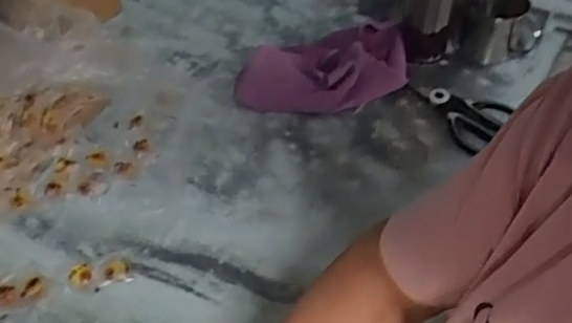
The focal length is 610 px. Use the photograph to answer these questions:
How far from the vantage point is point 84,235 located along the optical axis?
64.7cm

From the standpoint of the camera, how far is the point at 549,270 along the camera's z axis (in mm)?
295

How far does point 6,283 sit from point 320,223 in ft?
1.053

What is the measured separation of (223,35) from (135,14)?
0.149 metres

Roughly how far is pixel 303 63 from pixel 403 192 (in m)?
0.219

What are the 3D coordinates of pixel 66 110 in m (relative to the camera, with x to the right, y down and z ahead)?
(-0.271, -0.063, 0.752)

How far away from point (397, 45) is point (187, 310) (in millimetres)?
419

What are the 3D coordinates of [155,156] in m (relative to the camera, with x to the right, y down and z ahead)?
(-0.154, -0.006, 0.721)

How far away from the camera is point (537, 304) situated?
29.8 cm

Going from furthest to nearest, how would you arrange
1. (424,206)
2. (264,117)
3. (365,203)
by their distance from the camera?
(264,117) → (365,203) → (424,206)

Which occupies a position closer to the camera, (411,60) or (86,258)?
(86,258)

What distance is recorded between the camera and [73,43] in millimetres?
820

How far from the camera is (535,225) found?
0.309 meters

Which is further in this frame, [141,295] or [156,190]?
[156,190]

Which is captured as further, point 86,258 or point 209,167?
point 209,167

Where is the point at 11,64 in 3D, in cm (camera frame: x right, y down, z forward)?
(-31.9, -11.3, 70.7)

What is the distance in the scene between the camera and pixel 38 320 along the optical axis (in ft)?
1.873

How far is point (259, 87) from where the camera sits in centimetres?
74.8

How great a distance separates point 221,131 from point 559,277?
502 millimetres

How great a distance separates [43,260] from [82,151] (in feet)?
0.477

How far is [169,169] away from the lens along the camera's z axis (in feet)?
2.313

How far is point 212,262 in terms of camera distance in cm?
61.9

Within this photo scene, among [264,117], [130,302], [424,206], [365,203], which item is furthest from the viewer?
[264,117]
